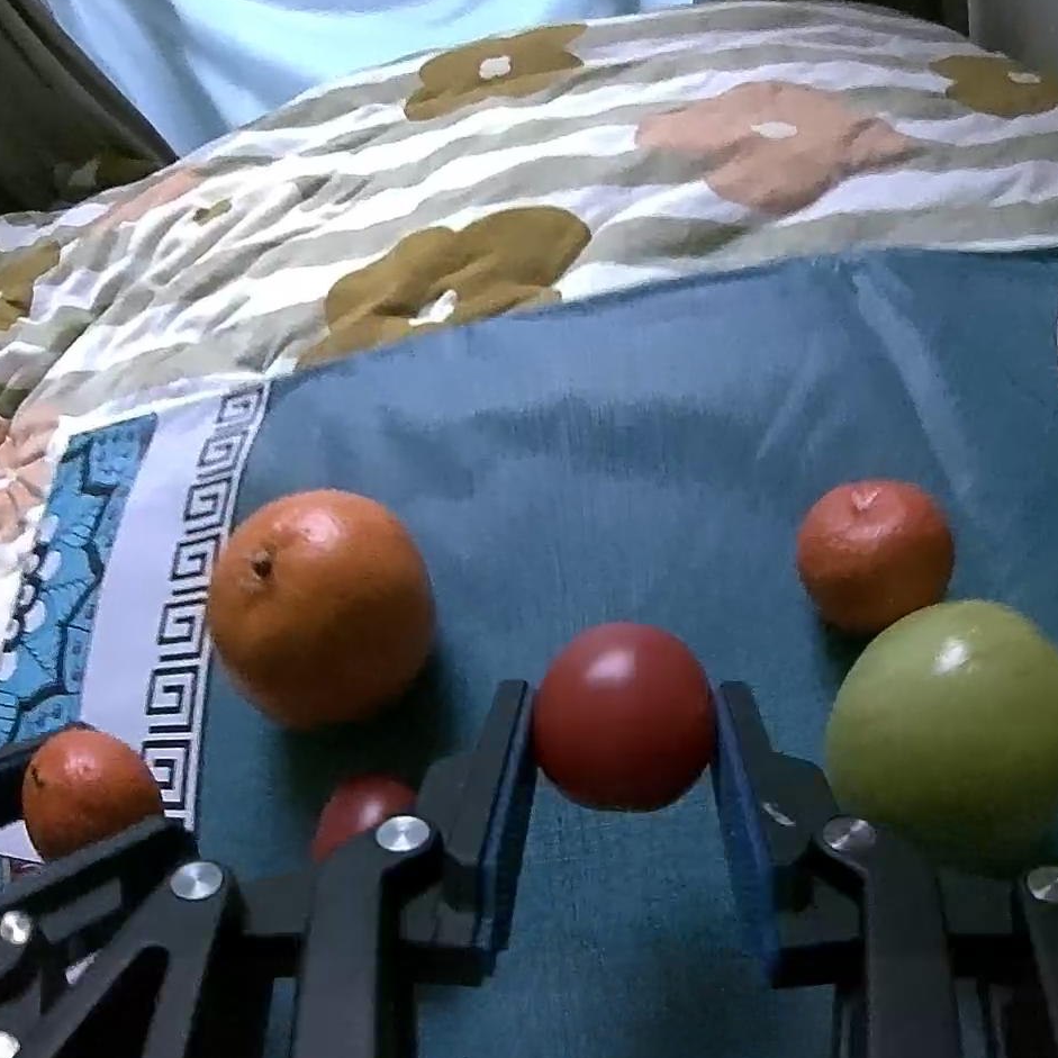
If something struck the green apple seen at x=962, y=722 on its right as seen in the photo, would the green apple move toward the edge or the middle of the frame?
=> the middle
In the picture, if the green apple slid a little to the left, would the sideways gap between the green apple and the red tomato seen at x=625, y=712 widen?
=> no
